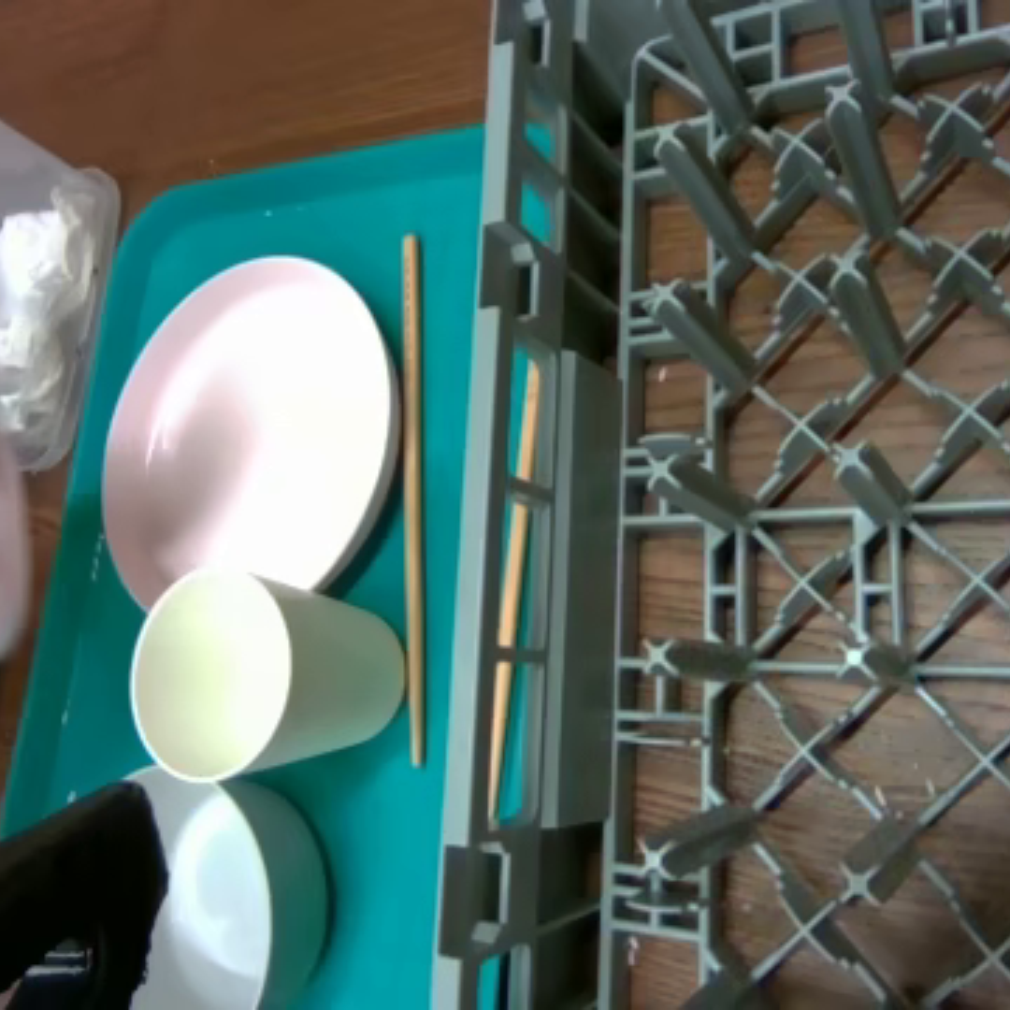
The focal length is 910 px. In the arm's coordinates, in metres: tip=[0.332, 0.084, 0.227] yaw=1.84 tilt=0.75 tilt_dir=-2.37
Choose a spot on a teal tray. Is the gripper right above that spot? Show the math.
Teal tray: pixel (329, 209)
Where the gripper would land: (881, 744)
Offset right in the picture: about -0.261 m
Offset up in the picture: about 0.261 m
Picture right, in the arm's axes = (cos(yaw), sin(yaw)) = (cos(1.84), sin(1.84)) = (-0.266, 0.964)
Picture up, in the arm's axes = (-sin(yaw), cos(yaw)) = (-0.964, -0.266)
Move = offset right * picture right + offset up * picture up = -0.261 * (-0.266, 0.964) + 0.261 * (-0.964, -0.266) = (-0.182, -0.321) m
Goal = tip + move = (0.332, 0.084) + (-0.182, -0.321) = (0.150, -0.237) m
Distance to move = sqrt((-0.182)^2 + (-0.321)^2) = 0.369 m
Lined up (within 0.02 m)? 0.369 >= 0.02, so no
